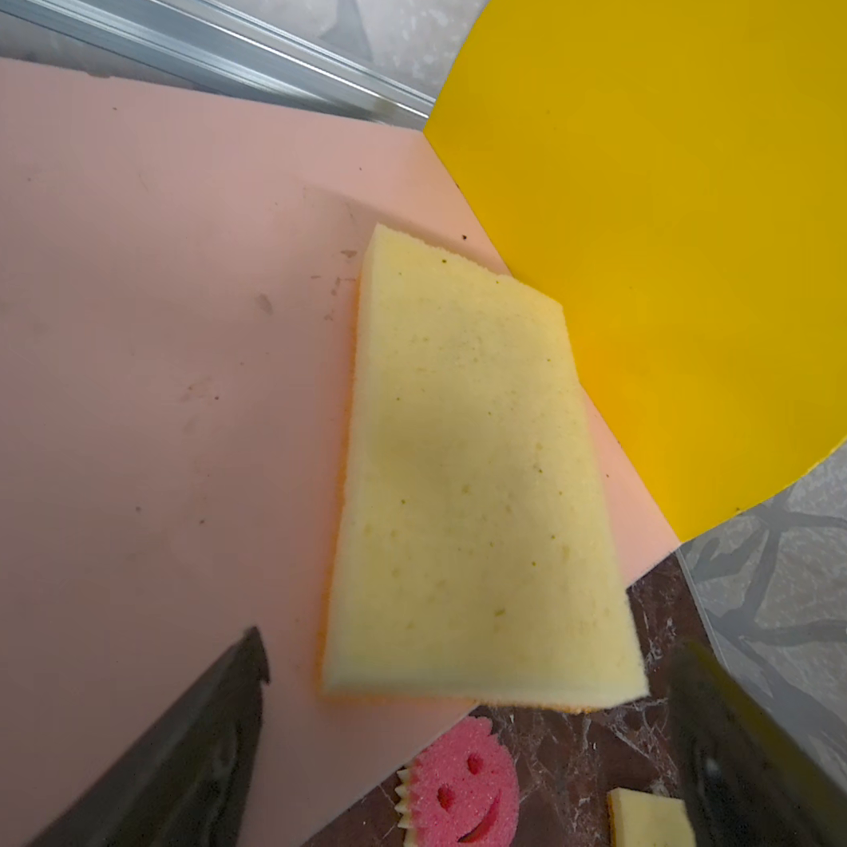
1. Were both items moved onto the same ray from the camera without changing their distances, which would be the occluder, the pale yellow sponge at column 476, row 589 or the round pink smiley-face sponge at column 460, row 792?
the pale yellow sponge
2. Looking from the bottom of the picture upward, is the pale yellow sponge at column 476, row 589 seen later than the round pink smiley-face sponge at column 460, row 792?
yes
